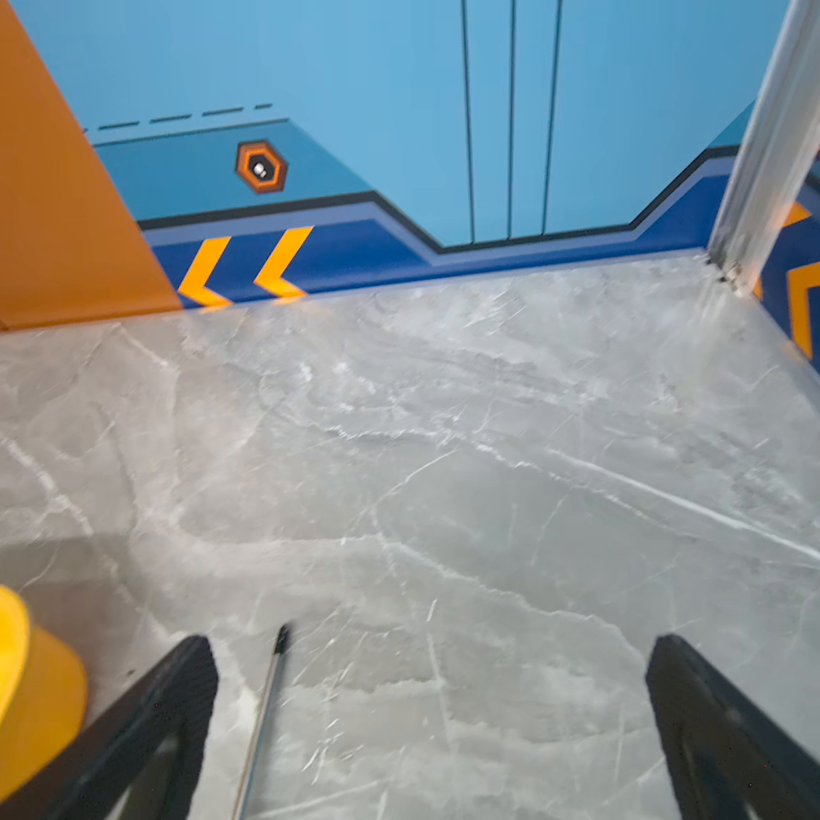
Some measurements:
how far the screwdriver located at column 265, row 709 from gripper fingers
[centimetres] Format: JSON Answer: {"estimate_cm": 19.5}
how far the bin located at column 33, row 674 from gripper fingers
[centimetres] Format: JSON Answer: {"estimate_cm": 22.4}
